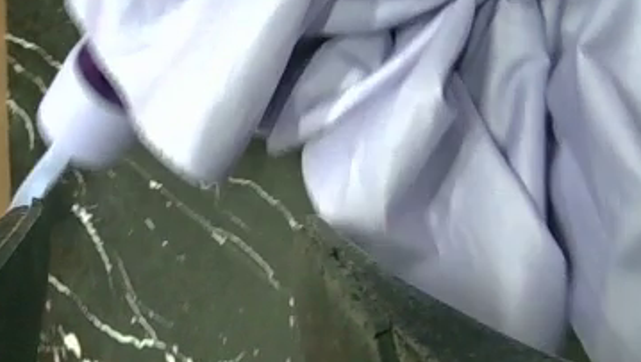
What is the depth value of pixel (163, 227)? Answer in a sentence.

The z-distance from the camera to pixel (163, 227) is 23.5 centimeters.

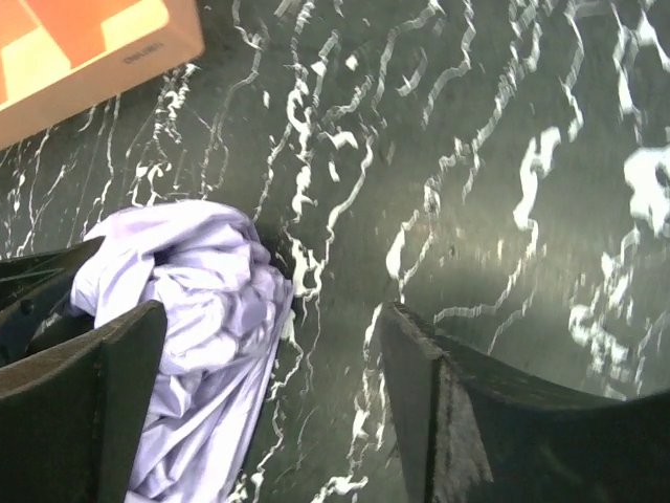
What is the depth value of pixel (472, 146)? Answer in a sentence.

The z-distance from the camera to pixel (472, 146) is 26.0 centimeters.

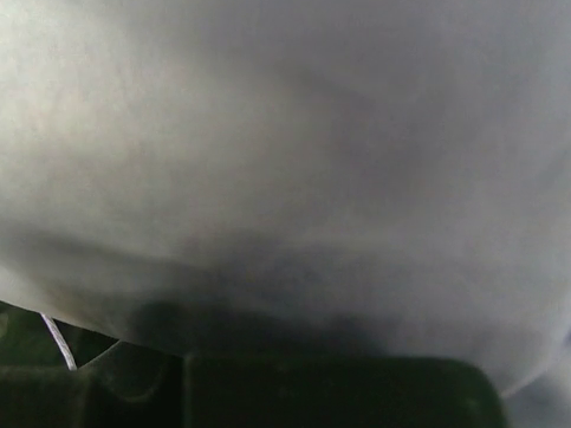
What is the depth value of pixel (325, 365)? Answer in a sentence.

The z-distance from the camera to pixel (325, 365) is 3.5 centimeters.

